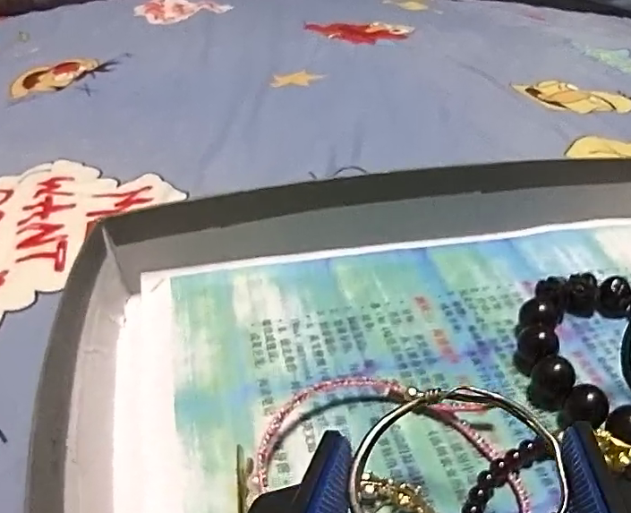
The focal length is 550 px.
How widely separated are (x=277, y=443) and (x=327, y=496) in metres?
0.056

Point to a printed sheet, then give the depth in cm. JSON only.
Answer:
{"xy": [369, 334], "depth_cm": 18.9}

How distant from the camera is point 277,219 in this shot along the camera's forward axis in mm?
216

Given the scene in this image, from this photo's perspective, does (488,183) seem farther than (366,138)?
No

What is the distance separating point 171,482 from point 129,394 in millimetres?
38

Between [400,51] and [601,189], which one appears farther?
[400,51]

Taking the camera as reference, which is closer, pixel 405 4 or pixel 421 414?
pixel 421 414

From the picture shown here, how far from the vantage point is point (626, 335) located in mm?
171

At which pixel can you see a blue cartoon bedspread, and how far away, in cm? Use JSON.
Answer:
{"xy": [280, 74], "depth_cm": 46.4}

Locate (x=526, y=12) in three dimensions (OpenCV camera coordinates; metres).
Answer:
(0.340, -0.434, 0.844)

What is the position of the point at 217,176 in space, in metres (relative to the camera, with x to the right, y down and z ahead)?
(-0.055, -0.043, 0.296)

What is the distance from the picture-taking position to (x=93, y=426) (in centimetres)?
14.9

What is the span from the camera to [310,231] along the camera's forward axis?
22.1 centimetres

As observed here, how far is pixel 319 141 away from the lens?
336 millimetres

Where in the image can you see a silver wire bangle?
(455,486)

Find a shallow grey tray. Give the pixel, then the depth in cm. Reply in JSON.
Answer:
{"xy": [387, 194], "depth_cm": 22.0}

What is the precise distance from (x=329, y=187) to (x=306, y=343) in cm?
6.3

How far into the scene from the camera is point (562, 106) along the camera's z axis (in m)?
0.410

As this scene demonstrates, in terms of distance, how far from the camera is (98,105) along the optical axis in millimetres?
406

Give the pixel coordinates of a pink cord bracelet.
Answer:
(315, 410)

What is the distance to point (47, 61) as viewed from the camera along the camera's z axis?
1.755 ft

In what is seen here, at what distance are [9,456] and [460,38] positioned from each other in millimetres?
615
